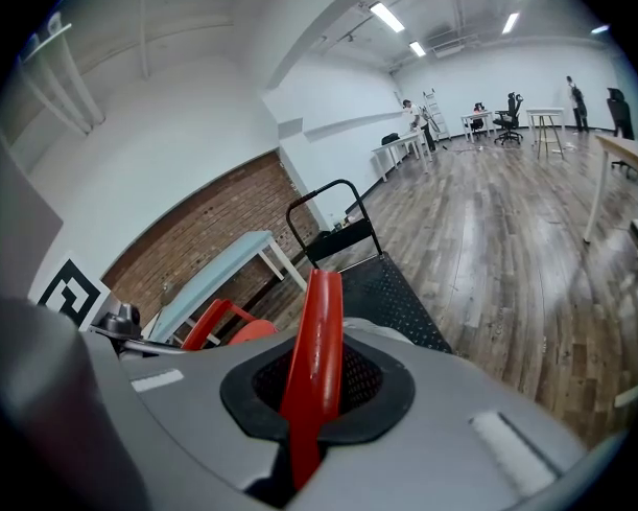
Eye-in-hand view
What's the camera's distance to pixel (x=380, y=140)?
10.0 feet from the camera.
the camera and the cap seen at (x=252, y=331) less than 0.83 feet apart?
Yes
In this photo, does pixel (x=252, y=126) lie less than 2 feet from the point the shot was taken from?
No
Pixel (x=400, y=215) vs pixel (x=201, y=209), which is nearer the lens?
The closer one is pixel (x=201, y=209).
